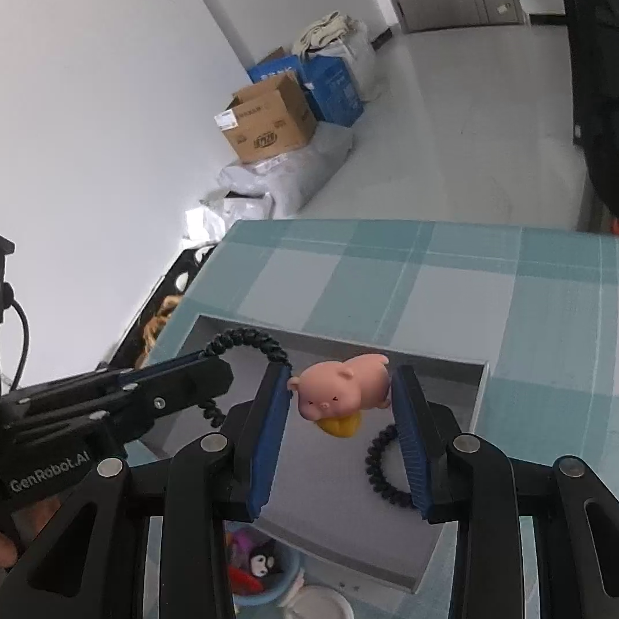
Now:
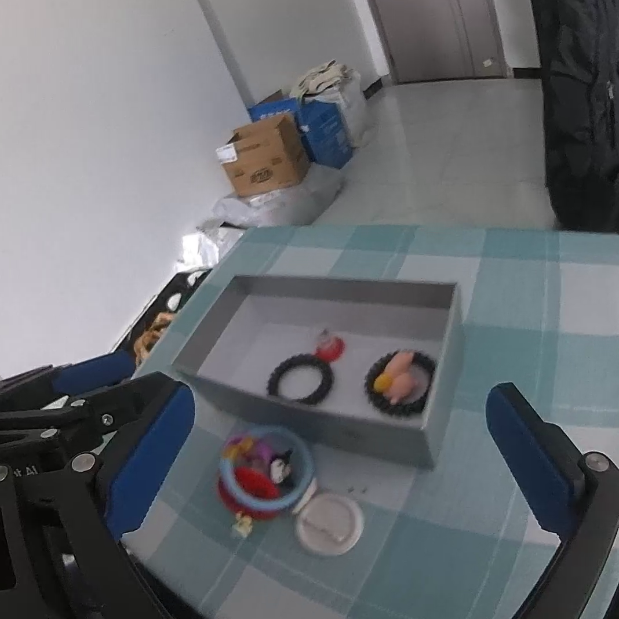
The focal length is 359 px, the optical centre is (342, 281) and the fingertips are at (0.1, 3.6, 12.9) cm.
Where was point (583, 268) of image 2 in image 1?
out of view
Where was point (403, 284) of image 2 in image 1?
[416, 359]
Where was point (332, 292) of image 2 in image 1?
[321, 347]
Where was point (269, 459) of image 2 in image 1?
[248, 553]
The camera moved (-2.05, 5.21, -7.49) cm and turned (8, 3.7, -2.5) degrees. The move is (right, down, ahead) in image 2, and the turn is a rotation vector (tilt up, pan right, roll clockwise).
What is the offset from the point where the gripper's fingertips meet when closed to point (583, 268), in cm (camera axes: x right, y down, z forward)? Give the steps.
In image 1: out of view, so can't triangulate
Estimated depth ≈ 24.9 cm
Right of the camera ≈ 20.1 cm
Down from the camera ≈ -1.1 cm
From the fingertips = (right, down, depth) - fingertips = (20.1, -1.1, 24.9) - (0.1, 3.6, 12.9) = (20.0, -4.7, 12.0) cm
Between the fingers? no
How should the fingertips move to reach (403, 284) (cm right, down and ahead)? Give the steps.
In image 1: (416, 359)
Lens distortion: small
Without the rotation = (416, 359) rotated by (-8, -3.7, 2.5) degrees = (390, 415)
Disparity in y = 415 - 284 = 131 px
Pixels from centre = 415 - 281 = 134 px
Depth = (focal length · move down - pixels from centre · move ahead) / disparity = (359 · 5.21 - 134 · (-7.49)) / 131 = (1870.39 - (-1003.66)) / 131 = 2874.05 / 131 = 21.9 cm
Right of the camera = (x - centre x) · depth / focal length = (403 - 342) · 21.9 / 359 = 3.7 cm
Down from the camera = (y - centre y) · depth / focal length = (284 - 281) · 21.9 / 359 = 0.2 cm
From the fingertips = (right, down, depth) - fingertips = (3.7, 0.2, 21.9) - (0.1, 3.6, 12.9) = (3.6, -3.4, 9.0) cm
Between the fingers? no
